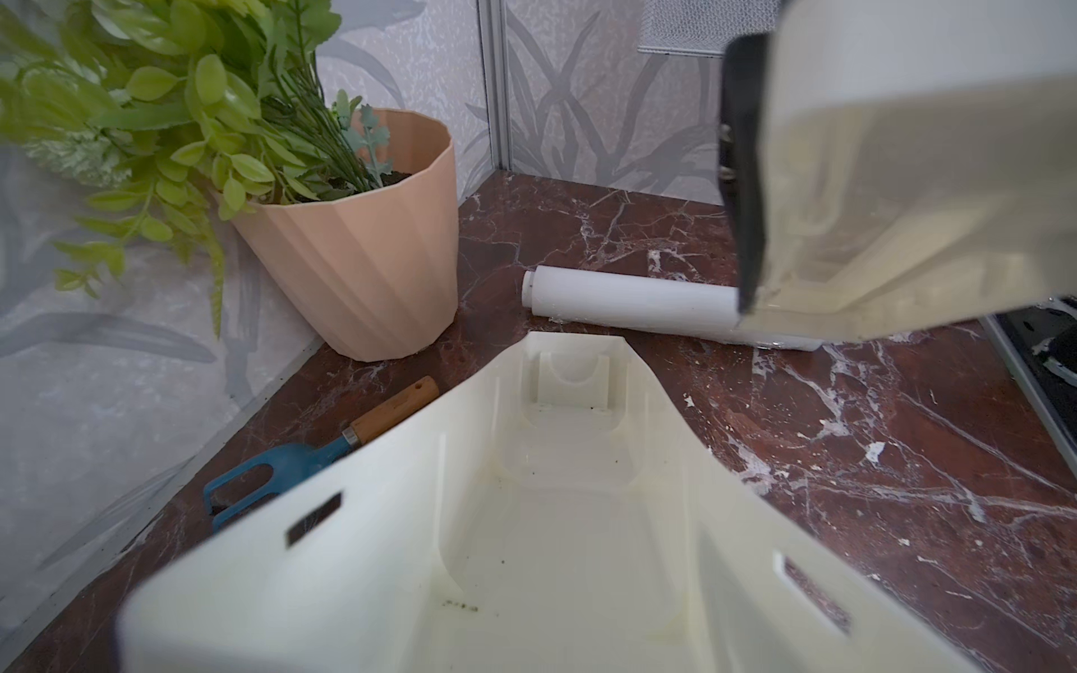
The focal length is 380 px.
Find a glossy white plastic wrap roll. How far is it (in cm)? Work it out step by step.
Pixel: (648, 304)
Edge pixels: (669, 333), (676, 281)
Span in pixels = sqrt((676 - 669)^2 + (333 - 281)^2) = 52 px
True span ≈ 5.5 cm
Distance from the camera = focal length * true span / span in pixels = 380 * 5.5 / 52 = 40.2 cm
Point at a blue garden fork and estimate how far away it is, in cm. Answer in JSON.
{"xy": [293, 461], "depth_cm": 31.1}
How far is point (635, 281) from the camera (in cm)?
42.4
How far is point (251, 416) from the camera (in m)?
0.365
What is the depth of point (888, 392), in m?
0.376
